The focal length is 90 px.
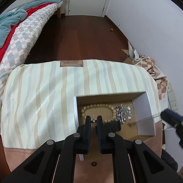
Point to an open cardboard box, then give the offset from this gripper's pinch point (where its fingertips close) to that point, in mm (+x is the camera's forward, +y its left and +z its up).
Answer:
(143,106), offset (66, -136, 1)

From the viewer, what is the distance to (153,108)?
25.2 cm

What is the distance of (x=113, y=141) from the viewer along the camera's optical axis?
0.069 metres

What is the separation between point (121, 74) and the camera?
0.911 ft

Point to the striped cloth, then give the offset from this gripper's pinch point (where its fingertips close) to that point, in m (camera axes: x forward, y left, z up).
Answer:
(43, 98), offset (0.072, 0.129, 0.023)

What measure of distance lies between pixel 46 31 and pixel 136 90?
1.521m

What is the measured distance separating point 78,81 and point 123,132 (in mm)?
191

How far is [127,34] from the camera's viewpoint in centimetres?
103.3

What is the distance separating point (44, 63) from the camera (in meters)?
0.250

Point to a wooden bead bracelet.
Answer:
(99, 105)

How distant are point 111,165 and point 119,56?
1.072m

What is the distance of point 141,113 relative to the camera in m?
0.204

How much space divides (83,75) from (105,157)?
23.7 cm

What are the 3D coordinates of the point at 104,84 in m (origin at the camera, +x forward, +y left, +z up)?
(0.252, -0.038, 0.021)

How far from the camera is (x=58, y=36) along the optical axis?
965mm

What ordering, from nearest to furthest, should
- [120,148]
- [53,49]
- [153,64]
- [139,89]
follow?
[120,148]
[139,89]
[153,64]
[53,49]

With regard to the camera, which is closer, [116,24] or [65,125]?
[65,125]

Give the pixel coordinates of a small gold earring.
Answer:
[93, 120]

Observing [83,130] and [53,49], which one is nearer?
[83,130]

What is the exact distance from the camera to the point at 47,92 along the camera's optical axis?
0.687ft

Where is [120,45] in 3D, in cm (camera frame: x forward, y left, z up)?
(108.6, -41.6, 68.1)

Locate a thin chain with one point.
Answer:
[141, 120]
